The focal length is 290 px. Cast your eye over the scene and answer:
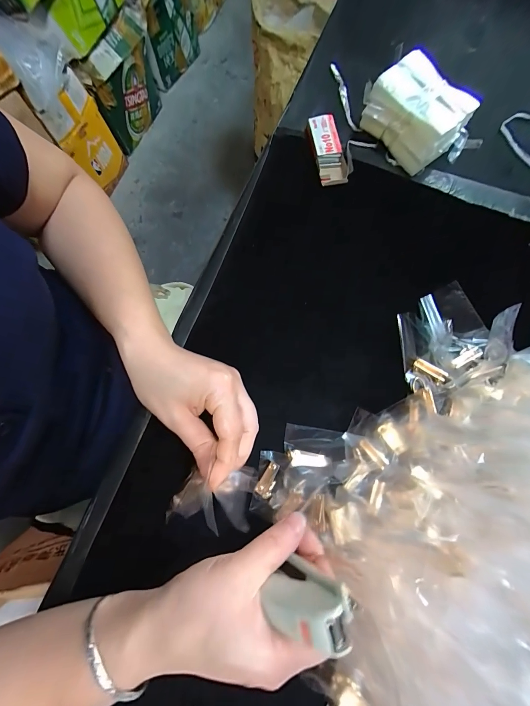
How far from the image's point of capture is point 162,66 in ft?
3.906

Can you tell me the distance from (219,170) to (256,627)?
132.7 centimetres

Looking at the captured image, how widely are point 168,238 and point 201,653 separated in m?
1.224

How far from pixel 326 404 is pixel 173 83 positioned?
1631mm

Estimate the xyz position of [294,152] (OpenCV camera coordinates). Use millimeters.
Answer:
(34, -232, 335)

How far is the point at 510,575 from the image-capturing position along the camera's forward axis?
0.728ft

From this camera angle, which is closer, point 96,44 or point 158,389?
point 158,389

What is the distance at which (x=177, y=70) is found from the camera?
123.0cm

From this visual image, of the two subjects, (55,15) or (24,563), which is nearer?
(24,563)

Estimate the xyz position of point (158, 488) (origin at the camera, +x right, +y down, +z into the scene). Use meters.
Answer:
(-0.103, 0.131, 0.280)

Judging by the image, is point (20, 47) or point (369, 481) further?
point (20, 47)

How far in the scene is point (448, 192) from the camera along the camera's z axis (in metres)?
0.337

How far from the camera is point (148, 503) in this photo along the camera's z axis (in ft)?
0.901

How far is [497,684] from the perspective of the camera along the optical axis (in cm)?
21.0

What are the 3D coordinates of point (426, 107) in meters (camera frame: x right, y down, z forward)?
(0.167, -0.255, 0.300)

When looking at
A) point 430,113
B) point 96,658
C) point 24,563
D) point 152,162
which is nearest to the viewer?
point 96,658

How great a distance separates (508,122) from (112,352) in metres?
0.550

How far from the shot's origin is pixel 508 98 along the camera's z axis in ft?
1.166

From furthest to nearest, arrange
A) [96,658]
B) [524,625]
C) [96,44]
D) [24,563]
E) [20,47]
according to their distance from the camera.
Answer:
1. [96,44]
2. [20,47]
3. [24,563]
4. [524,625]
5. [96,658]

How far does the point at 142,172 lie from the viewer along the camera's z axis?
117.2 cm

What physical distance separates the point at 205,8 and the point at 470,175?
1684mm

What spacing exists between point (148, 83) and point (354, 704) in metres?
1.775

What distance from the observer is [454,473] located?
25.5 centimetres
